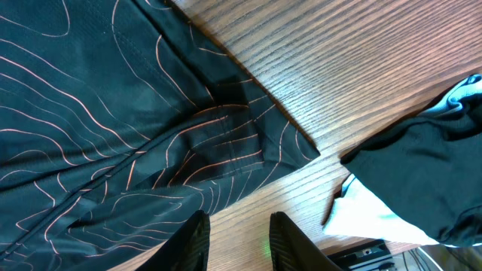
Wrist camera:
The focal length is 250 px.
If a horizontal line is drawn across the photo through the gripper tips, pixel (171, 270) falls below it.
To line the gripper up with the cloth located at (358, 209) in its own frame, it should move 11.8 cm right and 9.6 cm down.
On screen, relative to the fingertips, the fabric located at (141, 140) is higher.
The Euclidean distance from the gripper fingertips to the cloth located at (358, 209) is 19.2 cm.
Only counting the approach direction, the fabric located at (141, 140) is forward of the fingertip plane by 7.8 cm.
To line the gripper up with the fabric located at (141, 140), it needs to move 6.7 cm left.
